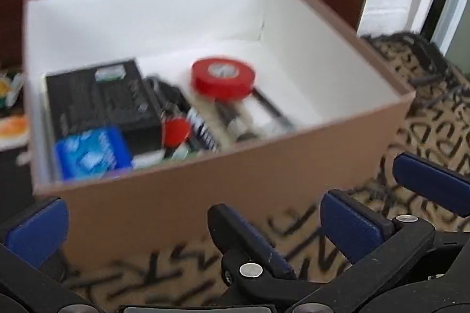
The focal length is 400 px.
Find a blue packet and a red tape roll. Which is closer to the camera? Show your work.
Blue packet: pixel (91, 153), depth: about 31.6 cm
Red tape roll: pixel (216, 78), depth: about 43.6 cm
Compare the depths: 31.6 < 43.6
Closer: blue packet
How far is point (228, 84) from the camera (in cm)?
42.8
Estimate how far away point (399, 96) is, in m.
0.316
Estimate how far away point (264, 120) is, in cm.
42.7
